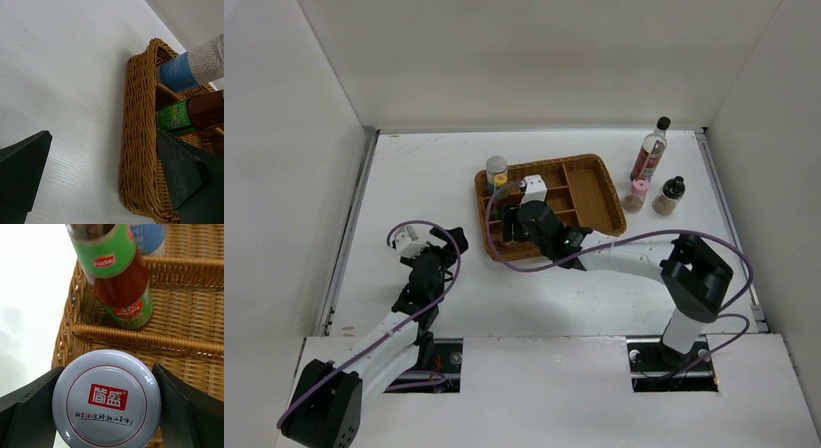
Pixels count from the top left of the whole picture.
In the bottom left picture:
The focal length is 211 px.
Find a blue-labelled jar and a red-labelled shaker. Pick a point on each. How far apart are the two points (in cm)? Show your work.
Blue-labelled jar: at (149, 231), depth: about 20.5 cm
Red-labelled shaker: at (106, 404), depth: about 10.4 cm
Gap across the image: about 14.5 cm
Depth gap = 20.5 - 10.4 = 10.1 cm
Straight-line distance = sqrt(gap across the image^2 + depth gap^2) = sqrt(14.5^2 + 10.1^2) = 17.7 cm
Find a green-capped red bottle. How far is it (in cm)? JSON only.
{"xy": [117, 271], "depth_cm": 14.3}
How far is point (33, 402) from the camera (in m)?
0.092
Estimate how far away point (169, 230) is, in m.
0.282
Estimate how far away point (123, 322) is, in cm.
22.1
